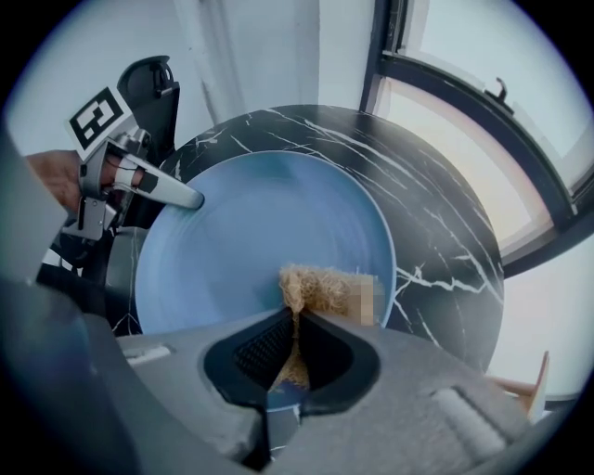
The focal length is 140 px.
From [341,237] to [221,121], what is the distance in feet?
3.52

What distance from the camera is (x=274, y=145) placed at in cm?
23.3

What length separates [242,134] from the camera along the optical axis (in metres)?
0.27

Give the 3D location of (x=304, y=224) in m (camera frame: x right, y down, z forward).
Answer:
(0.007, -0.014, 0.147)

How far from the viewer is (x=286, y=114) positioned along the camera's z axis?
0.31m

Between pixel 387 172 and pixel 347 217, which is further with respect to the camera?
pixel 387 172

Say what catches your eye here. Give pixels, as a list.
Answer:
- sponge [321,283]

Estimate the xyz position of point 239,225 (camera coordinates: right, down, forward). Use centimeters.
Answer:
(-6.7, -1.4, 15.1)

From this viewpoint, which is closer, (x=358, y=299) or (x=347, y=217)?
(x=358, y=299)

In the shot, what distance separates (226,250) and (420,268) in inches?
8.43

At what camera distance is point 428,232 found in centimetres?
14.3

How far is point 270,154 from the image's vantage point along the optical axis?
152 mm

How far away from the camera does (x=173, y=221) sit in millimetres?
141

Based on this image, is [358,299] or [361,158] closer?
[358,299]

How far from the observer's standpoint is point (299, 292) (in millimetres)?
103

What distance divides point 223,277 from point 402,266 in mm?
186

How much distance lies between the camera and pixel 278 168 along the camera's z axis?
15.9cm

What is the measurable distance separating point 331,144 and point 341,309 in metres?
0.27
